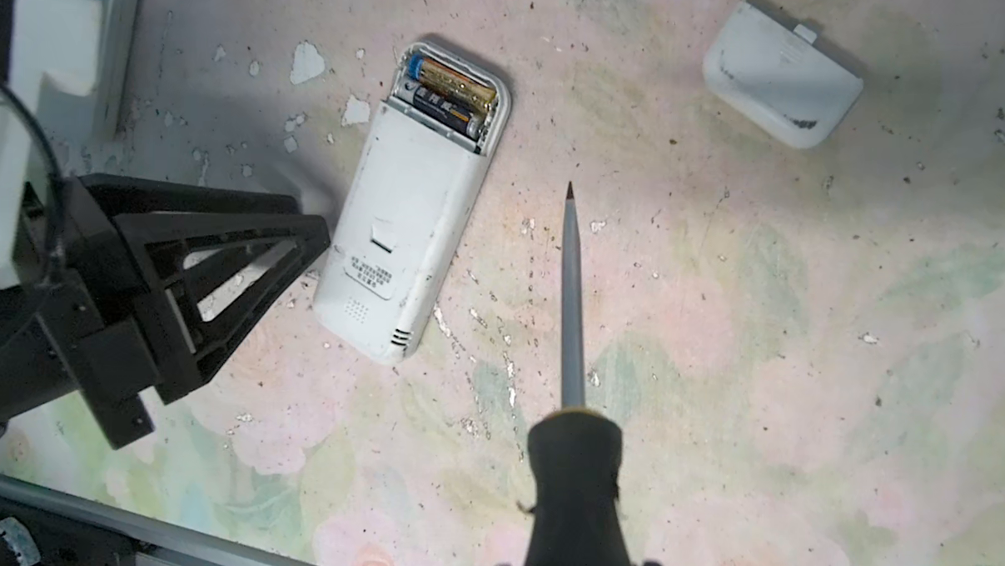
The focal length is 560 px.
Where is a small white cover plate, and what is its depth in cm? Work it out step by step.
Position in the image: (783, 86)
Edge pixels: (723, 27), (844, 117)
Size in pixels = √((844 - 723)² + (117 - 27)²) = 151 px
Real size ≈ 5.3 cm
Distance from the camera = focal length × real size / size in pixels = 560 × 5.3 / 151 = 19.7 cm
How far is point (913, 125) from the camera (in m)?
0.204
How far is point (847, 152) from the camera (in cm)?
21.1
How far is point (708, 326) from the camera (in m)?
0.233
